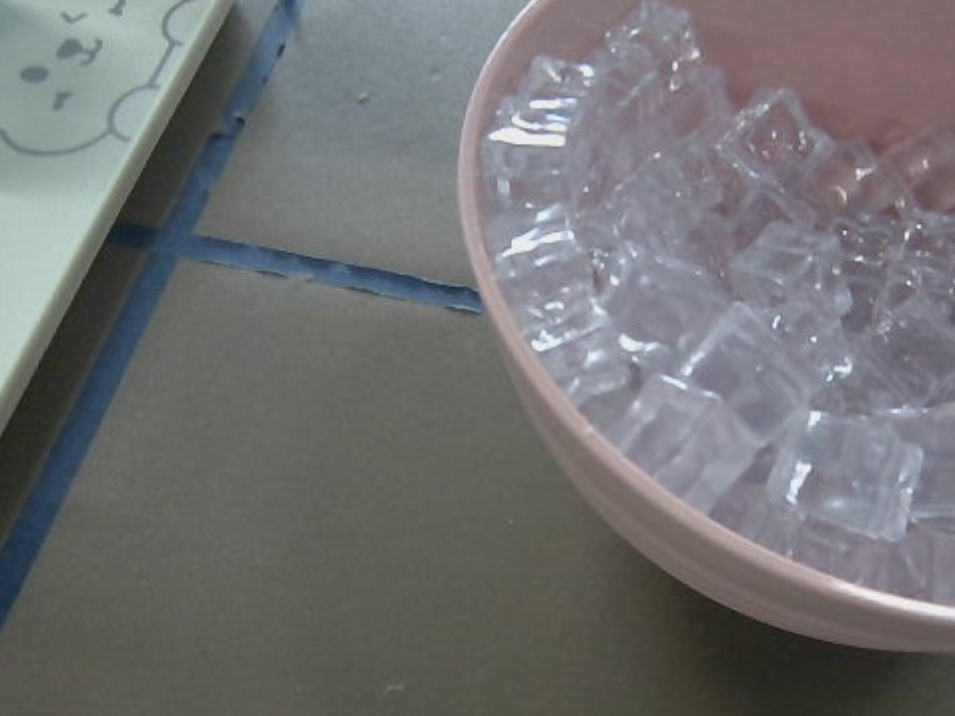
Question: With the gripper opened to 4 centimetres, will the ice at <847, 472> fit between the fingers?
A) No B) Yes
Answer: B) Yes

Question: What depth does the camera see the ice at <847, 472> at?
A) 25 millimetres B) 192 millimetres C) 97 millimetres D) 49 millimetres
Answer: B) 192 millimetres

